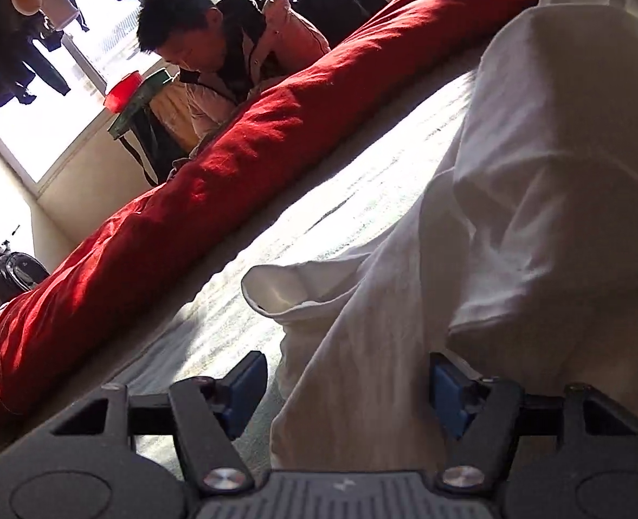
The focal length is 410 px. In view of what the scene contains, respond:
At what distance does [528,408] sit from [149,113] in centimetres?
176.8

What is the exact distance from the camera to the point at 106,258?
2.057 ft

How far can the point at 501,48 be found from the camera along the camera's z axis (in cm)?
13.6

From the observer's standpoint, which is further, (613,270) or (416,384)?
(416,384)

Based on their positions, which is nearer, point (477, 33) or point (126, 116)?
point (477, 33)

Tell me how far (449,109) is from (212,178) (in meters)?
0.353

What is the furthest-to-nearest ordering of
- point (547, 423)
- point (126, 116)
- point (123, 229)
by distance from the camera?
point (126, 116) → point (123, 229) → point (547, 423)

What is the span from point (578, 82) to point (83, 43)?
2.526 metres

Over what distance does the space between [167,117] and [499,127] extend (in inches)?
65.31

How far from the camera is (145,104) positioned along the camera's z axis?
150.3 cm

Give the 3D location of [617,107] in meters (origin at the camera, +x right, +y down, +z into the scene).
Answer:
(0.104, -0.054, 0.107)

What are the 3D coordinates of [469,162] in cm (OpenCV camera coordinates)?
(5.5, -3.6, 13.9)

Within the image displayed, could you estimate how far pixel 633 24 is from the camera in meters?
0.111

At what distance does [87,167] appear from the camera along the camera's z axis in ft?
6.704

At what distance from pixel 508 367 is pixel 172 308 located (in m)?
0.496

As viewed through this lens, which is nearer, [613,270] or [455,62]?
[613,270]

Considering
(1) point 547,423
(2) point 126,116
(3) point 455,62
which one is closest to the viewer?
(1) point 547,423

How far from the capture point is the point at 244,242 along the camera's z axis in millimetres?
539

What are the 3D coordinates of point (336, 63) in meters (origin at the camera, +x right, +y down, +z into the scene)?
(0.024, -0.306, 0.583)

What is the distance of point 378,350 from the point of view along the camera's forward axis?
148 mm

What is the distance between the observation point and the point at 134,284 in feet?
1.982

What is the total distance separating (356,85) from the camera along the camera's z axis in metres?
0.568

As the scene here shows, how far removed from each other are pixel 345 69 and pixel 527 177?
1.725ft
